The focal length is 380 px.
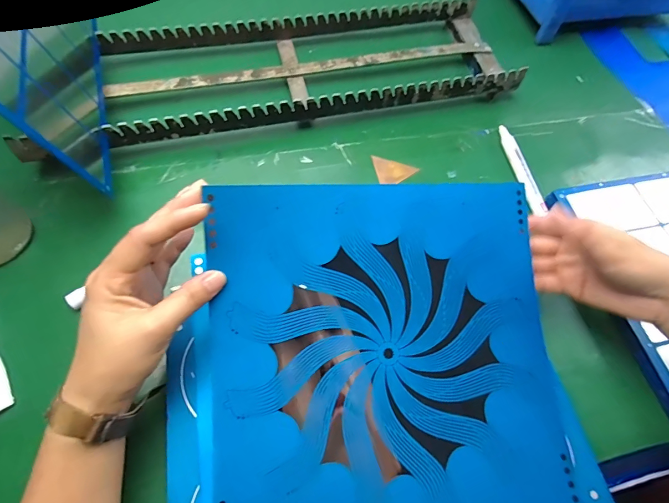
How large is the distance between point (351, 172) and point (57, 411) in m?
0.330

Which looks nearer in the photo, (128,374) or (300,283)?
(128,374)

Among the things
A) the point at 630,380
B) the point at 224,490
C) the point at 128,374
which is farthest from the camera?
the point at 630,380

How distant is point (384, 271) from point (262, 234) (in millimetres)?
97

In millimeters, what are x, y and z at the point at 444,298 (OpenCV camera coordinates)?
(88, 37, 299)

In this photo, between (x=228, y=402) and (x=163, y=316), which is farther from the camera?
(x=228, y=402)

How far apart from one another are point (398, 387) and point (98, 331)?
204 mm

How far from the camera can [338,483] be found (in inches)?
10.30

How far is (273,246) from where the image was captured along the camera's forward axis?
0.277 m

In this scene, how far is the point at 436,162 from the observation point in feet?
1.461

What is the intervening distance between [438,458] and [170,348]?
0.722 ft

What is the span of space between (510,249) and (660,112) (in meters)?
0.395

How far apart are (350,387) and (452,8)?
539 mm

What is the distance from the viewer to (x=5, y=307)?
0.347 meters

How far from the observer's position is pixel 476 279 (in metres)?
0.304

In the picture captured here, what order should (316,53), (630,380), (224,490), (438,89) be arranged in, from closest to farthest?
(224,490)
(630,380)
(438,89)
(316,53)

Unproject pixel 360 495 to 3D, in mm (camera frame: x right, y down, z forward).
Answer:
(18, 167, 260)

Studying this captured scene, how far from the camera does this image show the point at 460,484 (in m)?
0.267

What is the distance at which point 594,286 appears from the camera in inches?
12.02

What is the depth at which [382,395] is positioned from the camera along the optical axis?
0.920 feet

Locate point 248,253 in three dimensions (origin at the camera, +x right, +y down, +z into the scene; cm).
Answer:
(-6.1, 0.1, 27.4)

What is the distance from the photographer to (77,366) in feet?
0.761
